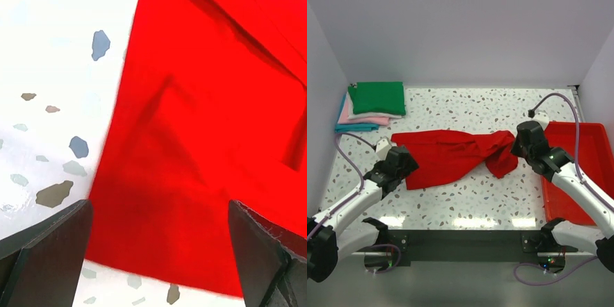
How far is the hem at (x=160, y=276) from the end effector fingertips?
=> 3.5 inches
